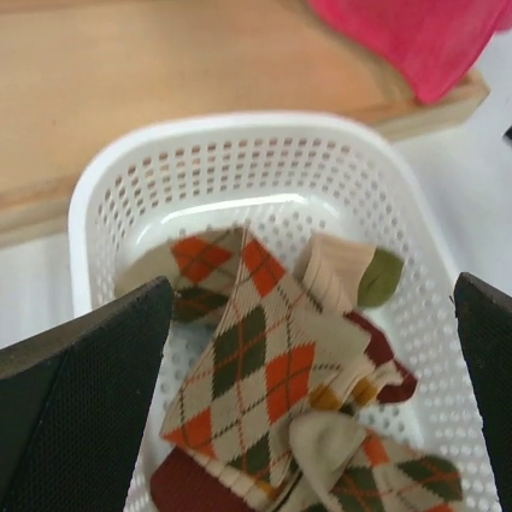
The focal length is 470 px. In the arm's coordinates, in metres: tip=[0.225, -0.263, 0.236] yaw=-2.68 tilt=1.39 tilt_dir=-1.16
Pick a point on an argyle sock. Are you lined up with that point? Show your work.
Argyle sock: at (349, 275)
Spot straight below the gripper: (233, 378)
Gap right in the picture ≈ 0.084 m
Gap up in the picture ≈ 0.086 m
Picture right, in the arm's axes = (cos(yaw), sin(yaw)) = (cos(-2.68), sin(-2.68)) = (-0.895, -0.445)
Picture up, in the arm's axes = (-sin(yaw), cos(yaw)) = (0.445, -0.895)
Move = gap right × picture right + gap up × picture up = 0.084 × (-0.895, -0.445) + 0.086 × (0.445, -0.895) = (-0.037, -0.114) m
Target = tip + move = (0.225, -0.263) + (-0.037, -0.114) = (0.188, -0.377) m
Distance to move = √((-0.037)² + (-0.114)²) = 0.120 m
Lined up (within 0.02 m)? 0.120 ≥ 0.02, so no
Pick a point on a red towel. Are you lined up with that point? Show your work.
Red towel: at (424, 0)
Spot straight below the gripper: (233, 378)
Gap right in the picture ≈ 0.136 m
Gap up in the picture ≈ 0.330 m
Picture right, in the arm's axes = (cos(yaw), sin(yaw)) = (cos(-2.68), sin(-2.68)) = (-0.895, -0.445)
Picture up, in the arm's axes = (-sin(yaw), cos(yaw)) = (0.445, -0.895)
Move = gap right × picture right + gap up × picture up = 0.136 × (-0.895, -0.445) + 0.330 × (0.445, -0.895) = (0.025, -0.356) m
Target = tip + move = (0.225, -0.263) + (0.025, -0.356) = (0.250, -0.619) m
Distance to move = √(0.025² + (-0.356)²) = 0.357 m
Lined up (within 0.02 m)? 0.357 ≥ 0.02, so no
